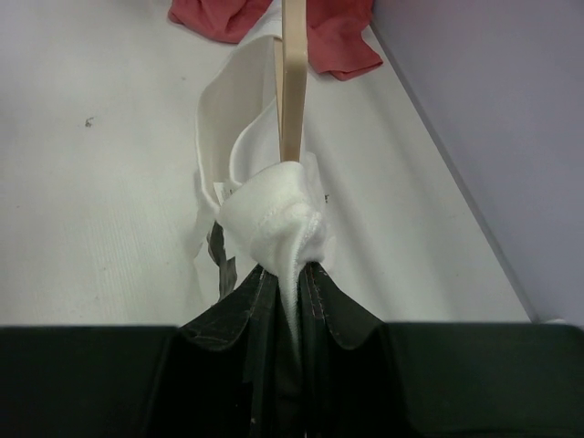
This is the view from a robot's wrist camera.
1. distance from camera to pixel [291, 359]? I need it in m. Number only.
0.100
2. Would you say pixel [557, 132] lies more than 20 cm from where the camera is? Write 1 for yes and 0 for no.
1
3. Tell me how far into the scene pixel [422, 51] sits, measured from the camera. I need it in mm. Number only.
686
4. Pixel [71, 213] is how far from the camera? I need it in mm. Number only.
452
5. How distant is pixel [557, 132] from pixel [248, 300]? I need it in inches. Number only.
23.0
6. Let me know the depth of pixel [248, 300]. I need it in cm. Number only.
9.6
